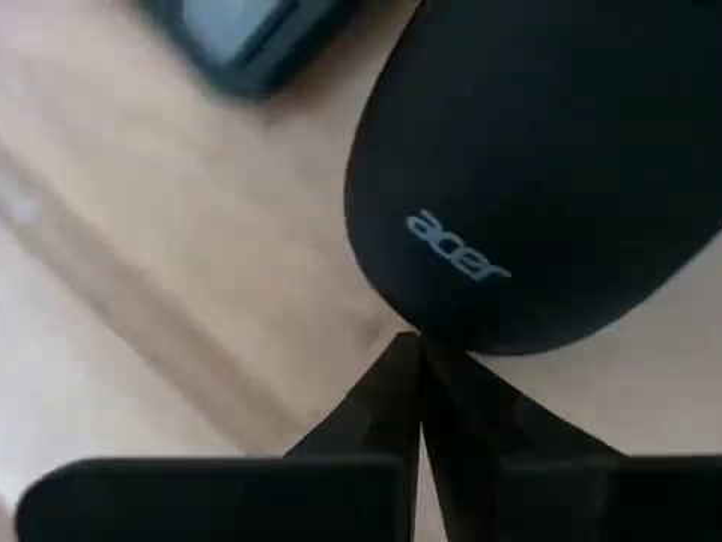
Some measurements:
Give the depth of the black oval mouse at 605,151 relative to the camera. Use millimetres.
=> It's 68 millimetres away.
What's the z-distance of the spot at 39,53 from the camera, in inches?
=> Looks like 5.0 inches.
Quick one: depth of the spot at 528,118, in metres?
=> Somewhere near 0.070 metres.
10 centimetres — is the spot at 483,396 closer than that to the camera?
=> yep
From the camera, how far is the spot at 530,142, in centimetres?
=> Close to 7.0 centimetres.
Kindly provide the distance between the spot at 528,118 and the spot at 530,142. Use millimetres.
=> It comes to 3 millimetres.
